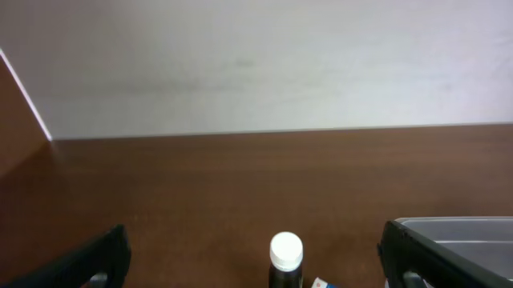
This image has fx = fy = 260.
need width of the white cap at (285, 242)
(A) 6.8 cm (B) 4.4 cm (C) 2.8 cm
C
